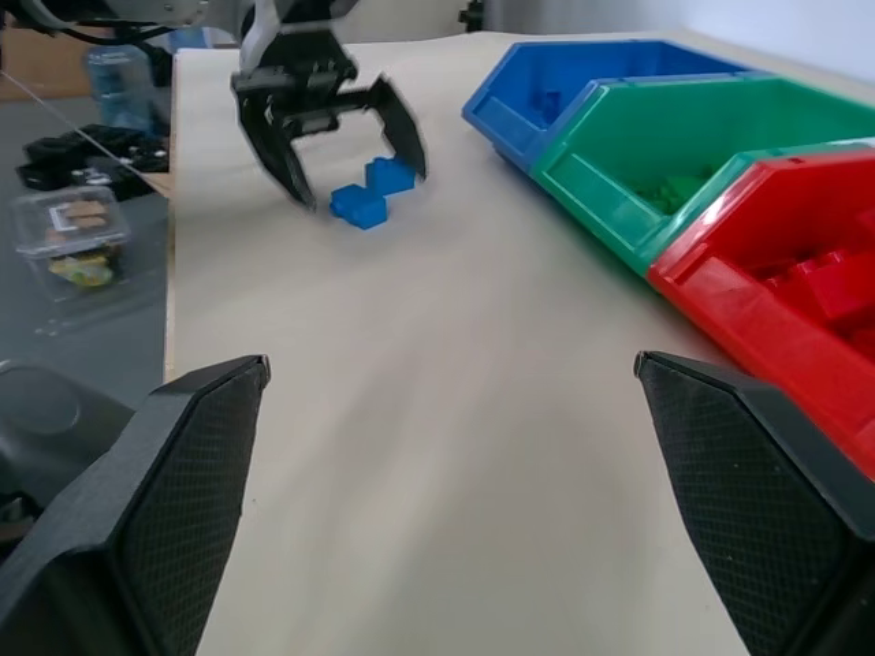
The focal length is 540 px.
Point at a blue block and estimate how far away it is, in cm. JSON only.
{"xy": [362, 208], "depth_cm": 31.7}
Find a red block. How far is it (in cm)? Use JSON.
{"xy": [782, 328], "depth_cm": 20.5}
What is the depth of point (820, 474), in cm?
6.1
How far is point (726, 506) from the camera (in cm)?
7.5
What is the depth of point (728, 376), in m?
0.082
